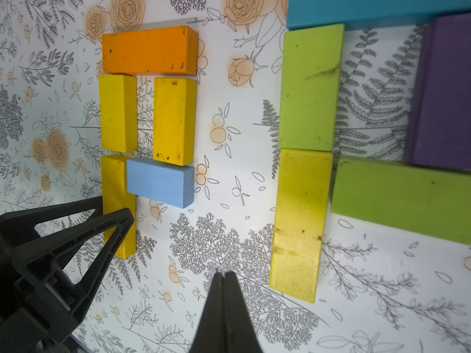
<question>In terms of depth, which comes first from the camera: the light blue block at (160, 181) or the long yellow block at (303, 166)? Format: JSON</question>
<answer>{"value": "long yellow block"}</answer>
